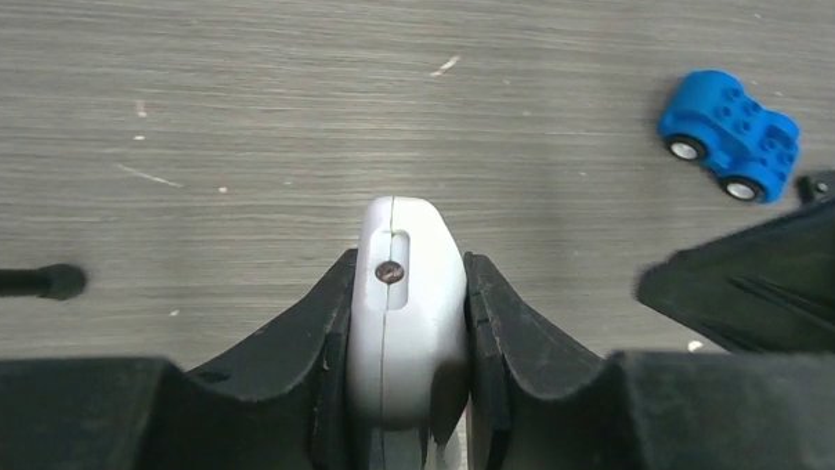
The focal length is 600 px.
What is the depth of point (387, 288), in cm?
10.5
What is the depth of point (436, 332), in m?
0.100
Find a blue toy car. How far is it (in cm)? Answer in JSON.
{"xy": [722, 133], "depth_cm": 38.5}
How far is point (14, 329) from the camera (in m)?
0.305
